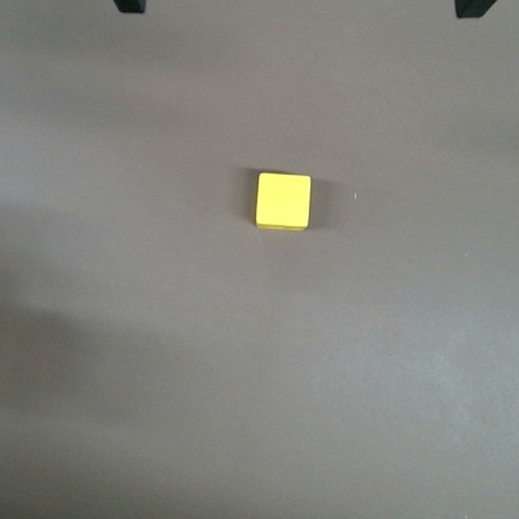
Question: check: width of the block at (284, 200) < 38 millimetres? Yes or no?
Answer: no

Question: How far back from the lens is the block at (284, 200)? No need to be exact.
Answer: ~498 millimetres

